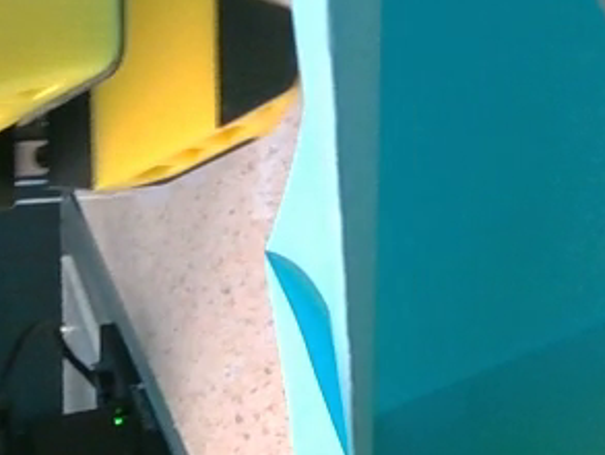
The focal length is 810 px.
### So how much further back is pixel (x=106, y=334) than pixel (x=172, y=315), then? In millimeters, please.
129

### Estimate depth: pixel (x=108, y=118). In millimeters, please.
178

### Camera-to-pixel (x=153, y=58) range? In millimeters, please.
171

